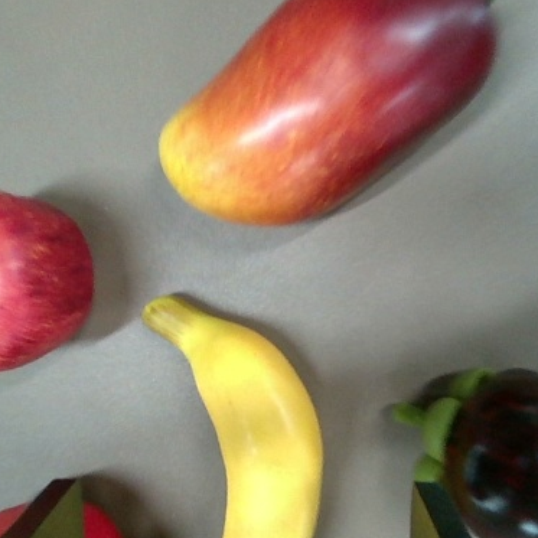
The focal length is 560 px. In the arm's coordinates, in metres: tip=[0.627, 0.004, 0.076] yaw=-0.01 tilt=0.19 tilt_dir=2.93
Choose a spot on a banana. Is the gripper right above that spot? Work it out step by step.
Banana: pixel (253, 391)
Spot straight below the gripper: (276, 461)
Gap right in the picture ~ -0.009 m
Gap up in the picture ~ 0.025 m
Picture right, in the arm's axes = (cos(yaw), sin(yaw)) = (cos(-0.01), sin(-0.01)) = (1.000, -0.010)
Picture up, in the arm's axes = (-sin(yaw), cos(yaw)) = (0.010, 1.000)
Move = gap right * picture right + gap up * picture up = -0.009 * (1.000, -0.010) + 0.025 * (0.010, 1.000) = (-0.009, 0.025) m
Target = tip + move = (0.627, 0.004) + (-0.009, 0.025) = (0.618, 0.029) m
Length of the move = sqrt((-0.009)**2 + 0.025**2) = 0.027 m
Lined up (within 0.02 m)? 0.027 >= 0.02, so no
